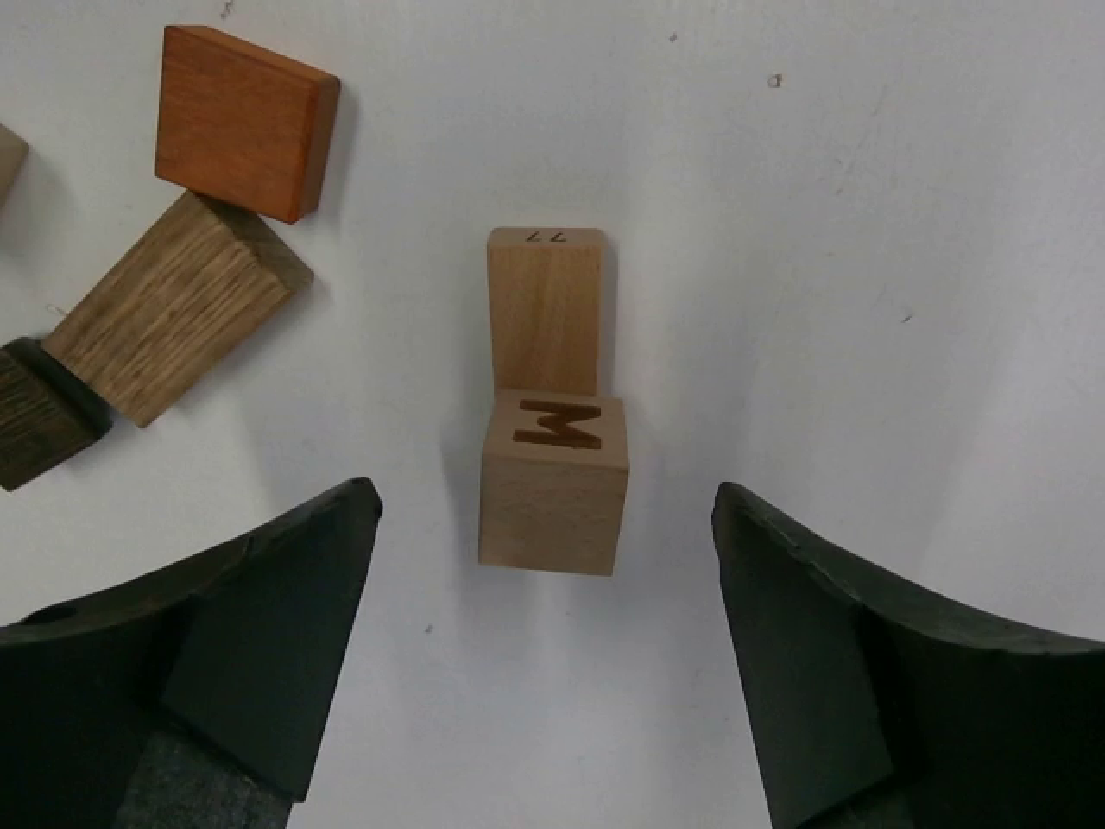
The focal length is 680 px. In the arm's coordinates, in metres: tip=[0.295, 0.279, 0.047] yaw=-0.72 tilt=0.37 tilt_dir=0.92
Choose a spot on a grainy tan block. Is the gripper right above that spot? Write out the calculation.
Grainy tan block: pixel (555, 482)
Going straight down, the gripper lands at: (542, 494)
Error right in the picture: about 0.003 m
Error up in the picture: about 0.010 m
Picture right, in the arm's axes = (cos(yaw), sin(yaw)) = (cos(-0.72), sin(-0.72)) = (0.752, -0.659)
Picture up, in the arm's axes = (-sin(yaw), cos(yaw)) = (0.659, 0.752)
Move = error right * picture right + error up * picture up = 0.003 * (0.752, -0.659) + 0.010 * (0.659, 0.752) = (0.009, 0.006) m
Goal = tip + move = (0.295, 0.279) + (0.009, 0.006) = (0.304, 0.285) m
Distance to move = sqrt(0.009^2 + 0.006^2) = 0.011 m
Lined up (within 0.02 m)? 0.011 < 0.02, so yes
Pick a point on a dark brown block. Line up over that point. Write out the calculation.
Dark brown block: pixel (52, 418)
Going straight down, the gripper lands at: (542, 494)
Error right in the picture: about -0.123 m
Error up in the picture: about 0.008 m
Picture right, in the arm's axes = (cos(yaw), sin(yaw)) = (cos(-0.72), sin(-0.72)) = (0.752, -0.659)
Picture up, in the arm's axes = (-sin(yaw), cos(yaw)) = (0.659, 0.752)
Move = error right * picture right + error up * picture up = -0.123 * (0.752, -0.659) + 0.008 * (0.659, 0.752) = (-0.087, 0.087) m
Goal = tip + move = (0.295, 0.279) + (-0.087, 0.087) = (0.208, 0.366) m
Distance to move = sqrt((-0.087)^2 + 0.087^2) = 0.123 m
Lined up already (within 0.02 m)? 0.123 >= 0.02, so no
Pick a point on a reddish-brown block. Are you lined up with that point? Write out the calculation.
Reddish-brown block: pixel (247, 113)
Going straight down, the gripper lands at: (542, 494)
Error right in the picture: about -0.057 m
Error up in the picture: about 0.076 m
Picture right, in the arm's axes = (cos(yaw), sin(yaw)) = (cos(-0.72), sin(-0.72)) = (0.752, -0.659)
Picture up, in the arm's axes = (-sin(yaw), cos(yaw)) = (0.659, 0.752)
Move = error right * picture right + error up * picture up = -0.057 * (0.752, -0.659) + 0.076 * (0.659, 0.752) = (0.007, 0.095) m
Goal = tip + move = (0.295, 0.279) + (0.007, 0.095) = (0.302, 0.374) m
Distance to move = sqrt(0.007^2 + 0.095^2) = 0.095 m
Lined up (within 0.02 m)? 0.095 >= 0.02, so no
